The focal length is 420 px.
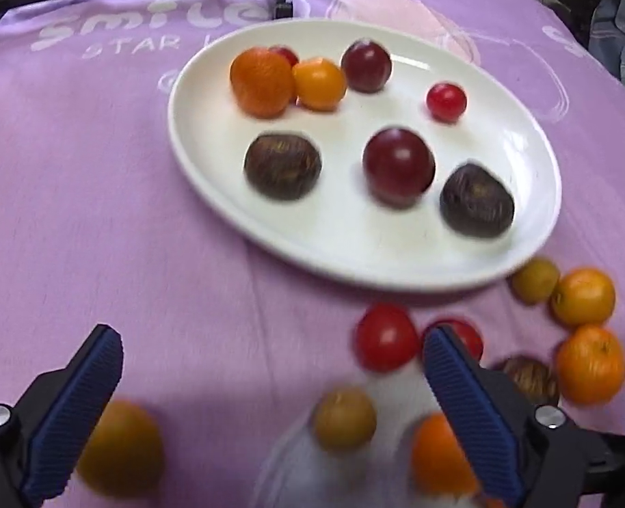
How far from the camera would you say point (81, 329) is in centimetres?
17.4

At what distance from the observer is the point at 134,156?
23.7cm

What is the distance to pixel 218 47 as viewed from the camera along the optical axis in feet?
0.87

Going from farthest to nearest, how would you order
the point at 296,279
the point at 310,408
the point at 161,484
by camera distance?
the point at 296,279, the point at 310,408, the point at 161,484

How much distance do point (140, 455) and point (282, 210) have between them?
0.14 m

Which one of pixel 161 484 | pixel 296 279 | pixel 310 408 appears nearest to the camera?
pixel 161 484

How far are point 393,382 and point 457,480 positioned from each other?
0.06 metres

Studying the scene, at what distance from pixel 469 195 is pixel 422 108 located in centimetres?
11.3

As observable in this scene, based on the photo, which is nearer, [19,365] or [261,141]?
[19,365]

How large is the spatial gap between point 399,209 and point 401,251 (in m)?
0.03

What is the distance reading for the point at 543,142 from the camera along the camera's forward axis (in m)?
0.26

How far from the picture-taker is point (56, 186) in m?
0.21

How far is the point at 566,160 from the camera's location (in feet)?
0.98

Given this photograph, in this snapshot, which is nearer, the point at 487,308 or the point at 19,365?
the point at 19,365

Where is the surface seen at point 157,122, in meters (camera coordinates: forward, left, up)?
(0.256, 0.102, 0.087)

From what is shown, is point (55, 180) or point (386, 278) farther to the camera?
point (55, 180)

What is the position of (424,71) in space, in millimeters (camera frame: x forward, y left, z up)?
(318, -96, 149)

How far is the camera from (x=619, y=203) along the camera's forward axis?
0.28m

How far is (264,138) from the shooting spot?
0.728 ft

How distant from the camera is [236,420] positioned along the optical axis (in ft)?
0.55

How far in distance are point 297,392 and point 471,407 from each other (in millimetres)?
101

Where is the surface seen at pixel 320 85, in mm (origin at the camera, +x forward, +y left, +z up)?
(260, -7, 110)

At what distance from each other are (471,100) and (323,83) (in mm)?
129
